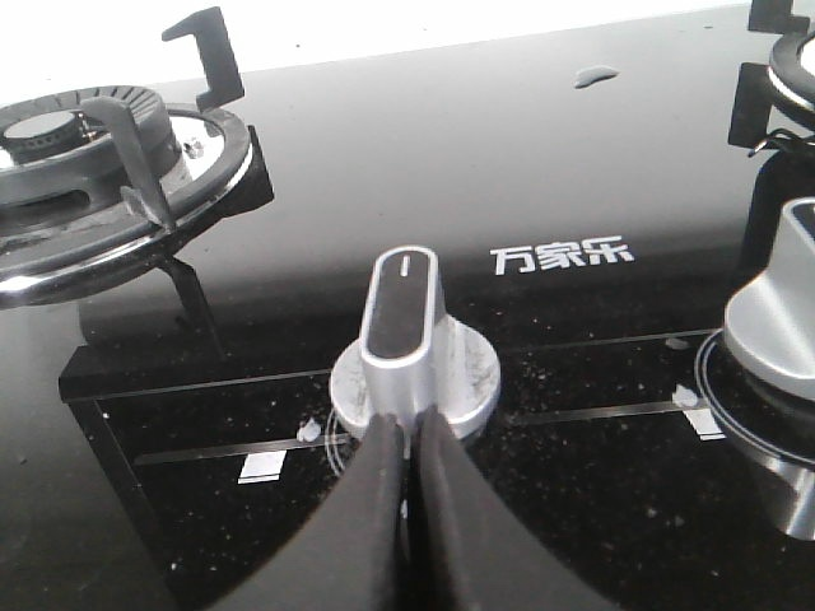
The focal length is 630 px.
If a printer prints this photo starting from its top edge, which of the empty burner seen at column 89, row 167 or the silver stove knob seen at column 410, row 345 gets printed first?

the empty burner

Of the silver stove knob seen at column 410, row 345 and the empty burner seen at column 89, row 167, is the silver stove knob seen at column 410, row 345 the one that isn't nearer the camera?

no

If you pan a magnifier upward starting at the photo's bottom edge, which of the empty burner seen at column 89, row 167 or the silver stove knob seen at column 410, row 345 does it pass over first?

the silver stove knob

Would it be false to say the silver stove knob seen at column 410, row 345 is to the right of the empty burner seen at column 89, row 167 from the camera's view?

no

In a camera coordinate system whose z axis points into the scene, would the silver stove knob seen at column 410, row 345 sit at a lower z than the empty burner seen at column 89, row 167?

yes

